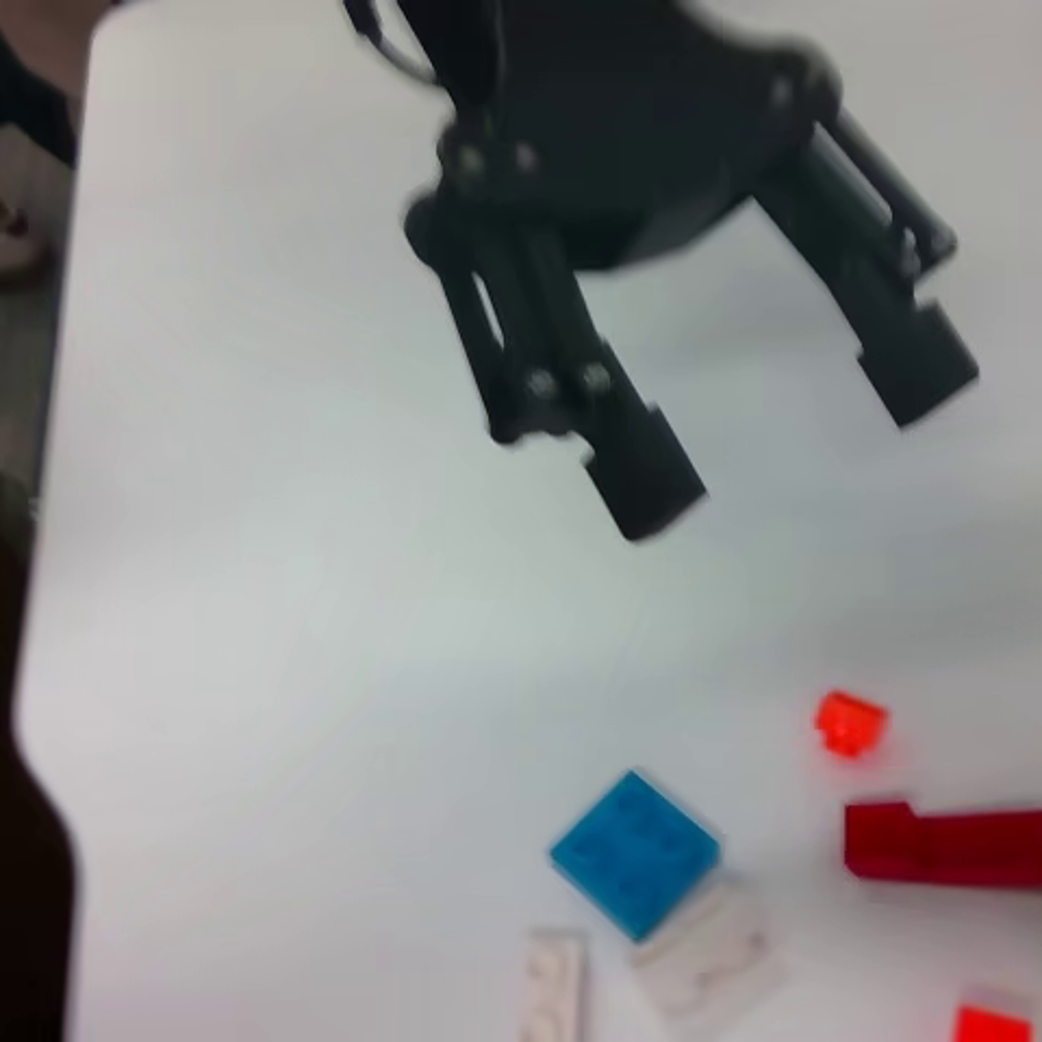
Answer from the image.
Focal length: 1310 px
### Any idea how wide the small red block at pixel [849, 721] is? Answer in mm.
A gripper closing on the small red block at pixel [849, 721] needs an opening of about 16 millimetres.

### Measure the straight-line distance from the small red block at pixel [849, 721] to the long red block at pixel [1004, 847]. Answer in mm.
The estimated distance from the long red block at pixel [1004, 847] to the small red block at pixel [849, 721] is 47 millimetres.

